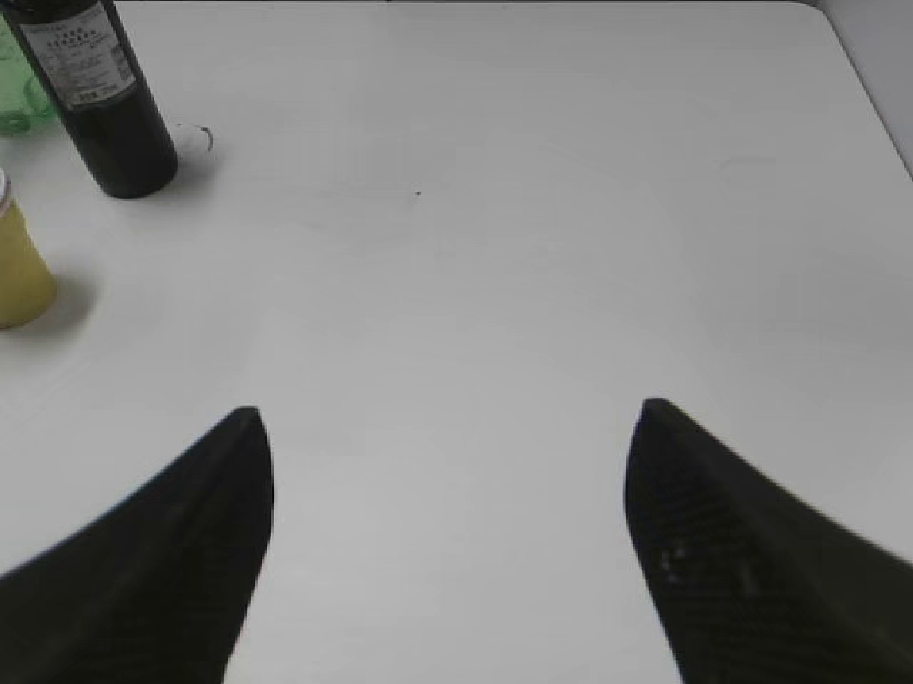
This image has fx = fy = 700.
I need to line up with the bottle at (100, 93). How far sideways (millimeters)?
left: 209mm
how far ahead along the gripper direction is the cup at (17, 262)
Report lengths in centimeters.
29cm
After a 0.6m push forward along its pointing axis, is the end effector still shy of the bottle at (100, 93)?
nope
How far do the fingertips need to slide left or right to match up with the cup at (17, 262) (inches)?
left: 10in
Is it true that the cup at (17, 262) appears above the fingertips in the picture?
yep
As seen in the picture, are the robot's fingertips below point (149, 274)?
yep
